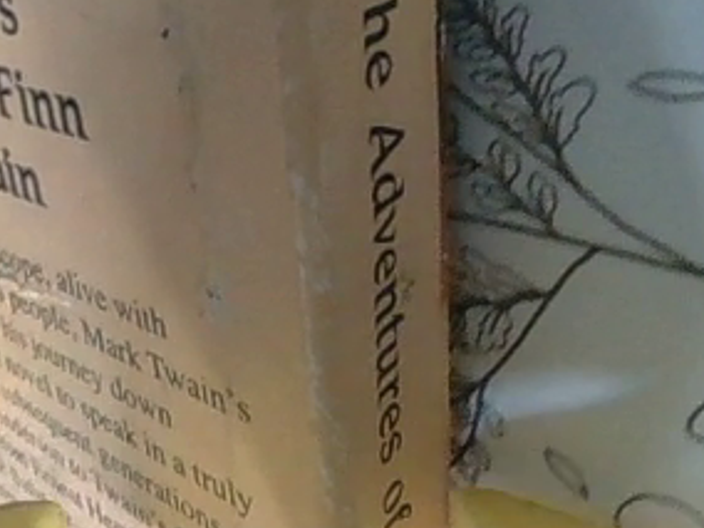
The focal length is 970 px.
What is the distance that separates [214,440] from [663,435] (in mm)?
38

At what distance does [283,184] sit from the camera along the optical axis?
70 mm

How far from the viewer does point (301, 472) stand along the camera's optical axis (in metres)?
0.082

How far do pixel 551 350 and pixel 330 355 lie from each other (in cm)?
2.1

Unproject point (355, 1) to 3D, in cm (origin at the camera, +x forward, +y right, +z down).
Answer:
(6.5, 0.0, -1.8)

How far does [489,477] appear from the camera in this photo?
0.096 m

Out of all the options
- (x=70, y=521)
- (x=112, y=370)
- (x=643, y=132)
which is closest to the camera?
(x=643, y=132)

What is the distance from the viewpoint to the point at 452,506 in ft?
0.296

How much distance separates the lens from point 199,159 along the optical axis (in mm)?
74

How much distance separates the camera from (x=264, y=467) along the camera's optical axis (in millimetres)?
85

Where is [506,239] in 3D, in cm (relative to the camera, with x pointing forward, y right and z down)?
(8.3, 1.3, -0.2)

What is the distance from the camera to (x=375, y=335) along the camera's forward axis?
0.077m

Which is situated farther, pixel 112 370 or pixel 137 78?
pixel 112 370

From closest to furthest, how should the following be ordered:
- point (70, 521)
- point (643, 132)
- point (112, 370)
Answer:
point (643, 132), point (112, 370), point (70, 521)

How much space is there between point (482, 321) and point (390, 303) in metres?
0.014

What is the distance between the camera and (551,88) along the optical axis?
0.244ft

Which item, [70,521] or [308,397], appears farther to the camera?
[70,521]

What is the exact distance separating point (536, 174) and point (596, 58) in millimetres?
11

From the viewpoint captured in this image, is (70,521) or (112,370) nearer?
(112,370)

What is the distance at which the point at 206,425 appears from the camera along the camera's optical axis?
0.088 m

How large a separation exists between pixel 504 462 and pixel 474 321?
0.014 metres

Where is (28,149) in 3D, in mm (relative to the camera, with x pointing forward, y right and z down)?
(87, -30, -11)
